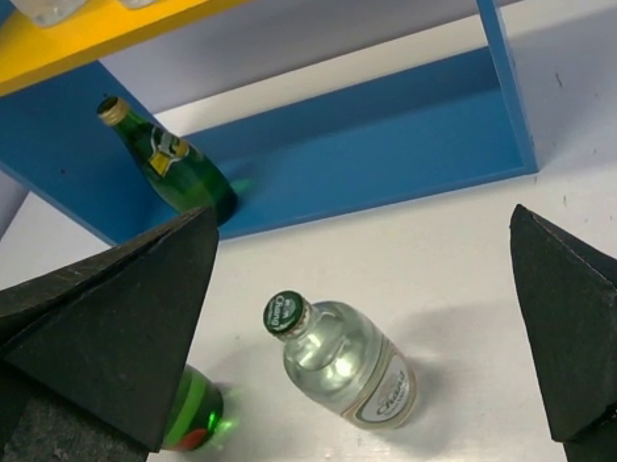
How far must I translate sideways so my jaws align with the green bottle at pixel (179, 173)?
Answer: left 20.9 cm
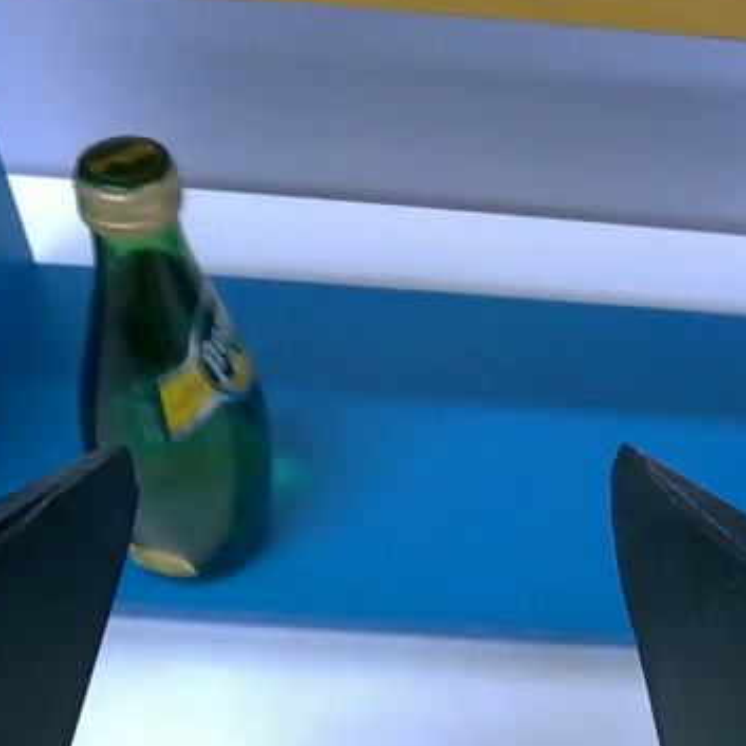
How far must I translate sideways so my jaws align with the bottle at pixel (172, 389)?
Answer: left 6.4 cm
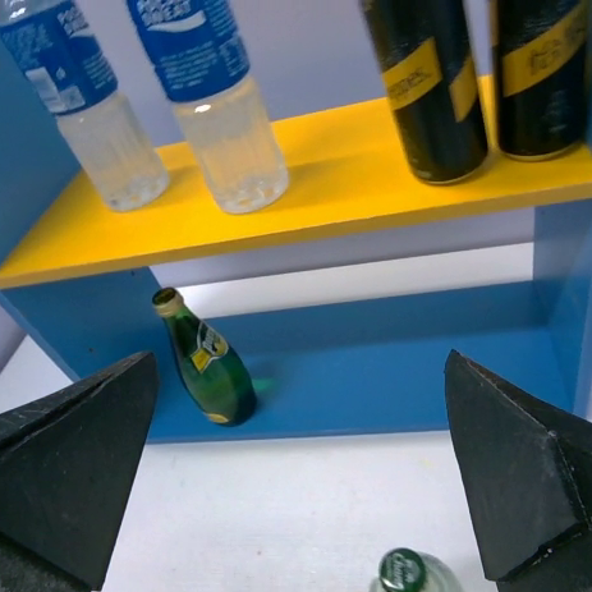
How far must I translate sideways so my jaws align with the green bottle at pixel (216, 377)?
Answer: left 10.0 cm
